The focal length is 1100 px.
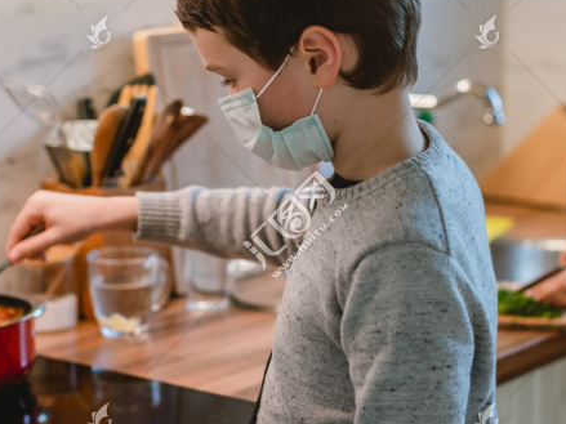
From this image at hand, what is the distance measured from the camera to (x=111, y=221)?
1.36 metres

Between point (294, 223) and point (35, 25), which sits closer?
point (294, 223)

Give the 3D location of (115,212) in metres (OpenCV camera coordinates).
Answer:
(-0.21, 0.00, 1.35)

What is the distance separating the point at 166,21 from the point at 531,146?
1.05m

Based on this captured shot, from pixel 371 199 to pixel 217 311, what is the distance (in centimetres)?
89

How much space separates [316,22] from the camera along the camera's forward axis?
920 millimetres

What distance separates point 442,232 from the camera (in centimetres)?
92

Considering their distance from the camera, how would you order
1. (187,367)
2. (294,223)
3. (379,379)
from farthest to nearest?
(187,367), (294,223), (379,379)

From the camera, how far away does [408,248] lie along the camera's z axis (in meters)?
0.90

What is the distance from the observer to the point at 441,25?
2.44 meters

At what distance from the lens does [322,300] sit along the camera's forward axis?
94 centimetres

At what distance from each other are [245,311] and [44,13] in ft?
1.87

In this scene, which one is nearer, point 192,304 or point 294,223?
point 294,223

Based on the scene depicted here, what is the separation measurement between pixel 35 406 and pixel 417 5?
2.29 feet

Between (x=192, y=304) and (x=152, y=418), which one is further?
(x=192, y=304)

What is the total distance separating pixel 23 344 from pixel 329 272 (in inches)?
21.3

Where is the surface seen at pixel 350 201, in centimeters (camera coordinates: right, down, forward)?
(6, -1, 96)

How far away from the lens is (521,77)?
2.65 metres

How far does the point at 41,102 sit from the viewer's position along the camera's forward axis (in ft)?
5.64

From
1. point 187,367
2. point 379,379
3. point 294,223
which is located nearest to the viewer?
point 379,379

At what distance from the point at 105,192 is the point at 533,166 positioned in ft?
4.04

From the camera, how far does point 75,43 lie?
1.75 meters

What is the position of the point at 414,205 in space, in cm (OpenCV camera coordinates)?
(11, -1, 92)
